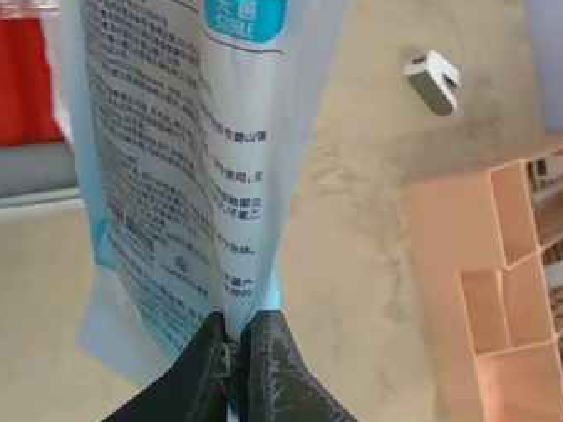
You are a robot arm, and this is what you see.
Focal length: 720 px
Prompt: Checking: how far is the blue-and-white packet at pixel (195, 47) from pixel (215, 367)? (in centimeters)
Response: 5.3 cm

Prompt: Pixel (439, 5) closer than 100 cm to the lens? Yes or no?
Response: Yes

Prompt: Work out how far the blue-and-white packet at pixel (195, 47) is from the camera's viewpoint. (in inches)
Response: 4.8 in

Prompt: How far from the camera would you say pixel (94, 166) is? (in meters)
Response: 0.166 m

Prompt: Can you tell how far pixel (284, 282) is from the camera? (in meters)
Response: 0.536 m

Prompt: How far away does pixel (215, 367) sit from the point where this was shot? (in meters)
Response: 0.115 m

